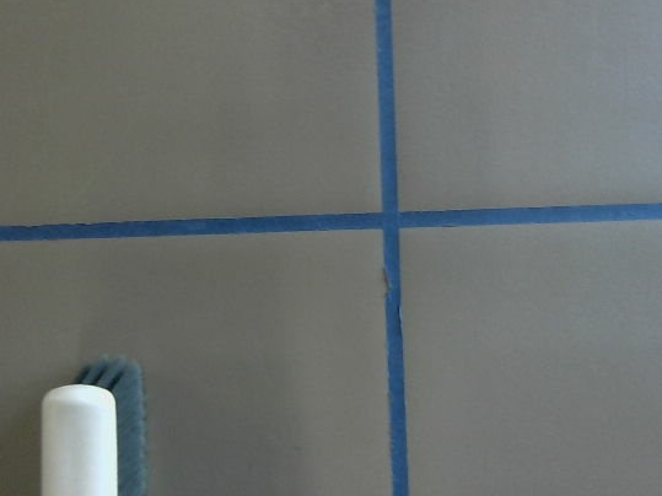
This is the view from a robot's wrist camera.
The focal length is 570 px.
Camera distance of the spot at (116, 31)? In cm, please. About 35.8 cm
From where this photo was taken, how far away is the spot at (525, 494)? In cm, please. About 34.8 cm
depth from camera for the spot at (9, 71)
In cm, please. About 35.9 cm
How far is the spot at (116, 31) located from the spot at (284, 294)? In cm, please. About 19.8 cm
